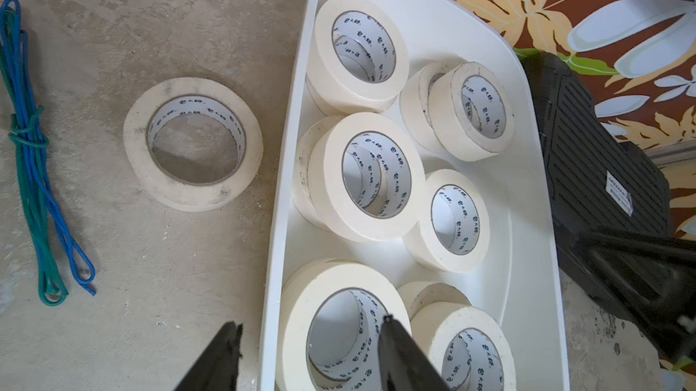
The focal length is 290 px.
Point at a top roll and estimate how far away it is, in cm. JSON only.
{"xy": [467, 131], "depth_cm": 34.5}
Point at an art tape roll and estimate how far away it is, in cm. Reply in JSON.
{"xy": [178, 97], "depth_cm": 25.7}
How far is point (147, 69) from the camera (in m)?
0.29
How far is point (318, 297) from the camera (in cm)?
22.6
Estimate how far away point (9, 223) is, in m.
0.22
